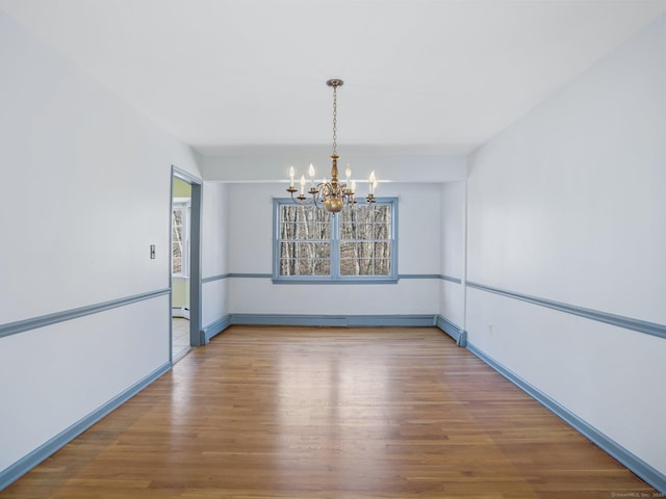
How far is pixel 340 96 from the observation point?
9.71 feet

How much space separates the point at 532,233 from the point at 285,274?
3.91 meters

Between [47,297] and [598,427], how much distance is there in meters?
3.60

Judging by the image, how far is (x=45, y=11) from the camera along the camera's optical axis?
6.36ft

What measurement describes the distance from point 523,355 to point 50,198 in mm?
3858

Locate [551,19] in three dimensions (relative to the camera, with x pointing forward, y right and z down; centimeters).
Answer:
(198, 115, -121)

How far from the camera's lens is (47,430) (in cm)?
230

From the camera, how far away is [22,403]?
6.94ft

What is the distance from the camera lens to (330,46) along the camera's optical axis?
2.25 meters

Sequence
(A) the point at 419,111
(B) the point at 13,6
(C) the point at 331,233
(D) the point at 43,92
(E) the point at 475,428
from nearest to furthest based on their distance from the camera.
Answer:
1. (B) the point at 13,6
2. (D) the point at 43,92
3. (E) the point at 475,428
4. (A) the point at 419,111
5. (C) the point at 331,233

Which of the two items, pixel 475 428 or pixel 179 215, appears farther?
pixel 179 215

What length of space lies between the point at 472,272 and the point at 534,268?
144cm

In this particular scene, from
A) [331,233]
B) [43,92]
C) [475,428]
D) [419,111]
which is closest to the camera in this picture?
[43,92]

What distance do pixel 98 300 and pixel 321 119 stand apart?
2.38m

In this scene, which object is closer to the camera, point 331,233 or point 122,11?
point 122,11

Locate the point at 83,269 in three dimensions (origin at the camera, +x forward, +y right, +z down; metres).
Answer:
(2.61, -1.74, 0.14)

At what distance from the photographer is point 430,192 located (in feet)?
19.7

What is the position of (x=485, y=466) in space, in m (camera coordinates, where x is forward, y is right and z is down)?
(2.23, 0.91, 1.29)

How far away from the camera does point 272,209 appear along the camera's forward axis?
604cm

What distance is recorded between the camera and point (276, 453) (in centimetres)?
234

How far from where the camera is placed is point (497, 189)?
3959 mm

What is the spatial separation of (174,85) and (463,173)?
139 inches

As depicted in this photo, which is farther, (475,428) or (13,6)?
(475,428)
